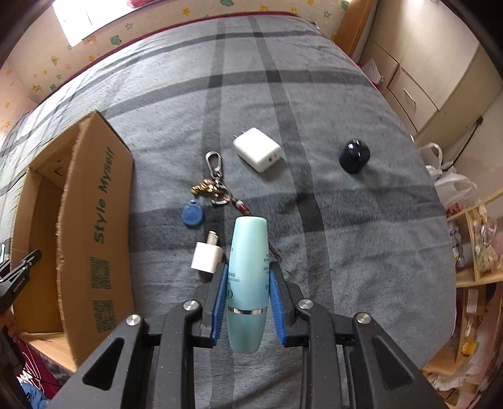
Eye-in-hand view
Query: To drag a cursor across this photo from the black cap at pixel (x=355, y=154) to the blue key fob, which way would you move the mouse, left or right?
Result: left
Query: If a printer prints this photo starting from its top edge, which of the teal tube or the black cap at pixel (x=355, y=154) gets printed first?
Result: the black cap
Query: Would shifting the black cap at pixel (x=355, y=154) a little to the right in the picture bring it closer to the teal tube there?
Result: no
Query: If the camera focused exactly on the black cap at pixel (x=355, y=154), would the teal tube be blurred because it lies behind the focus or in front of the focus?
Result: in front of the focus
